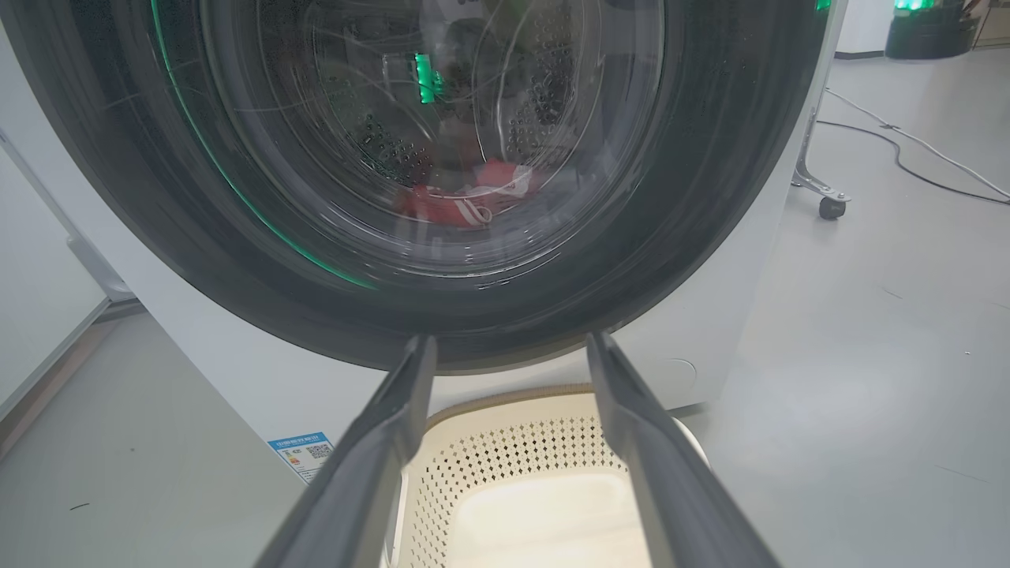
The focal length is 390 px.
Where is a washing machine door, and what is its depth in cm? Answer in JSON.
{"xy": [710, 237], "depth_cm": 31.5}
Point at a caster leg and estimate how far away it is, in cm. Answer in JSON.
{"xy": [828, 207], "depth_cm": 91.1}
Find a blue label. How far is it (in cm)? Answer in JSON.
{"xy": [304, 453], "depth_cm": 45.9}
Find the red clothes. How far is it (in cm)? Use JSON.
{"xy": [465, 200], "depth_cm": 35.9}
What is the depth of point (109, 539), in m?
0.386
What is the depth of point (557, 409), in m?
0.451
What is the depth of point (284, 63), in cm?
27.8
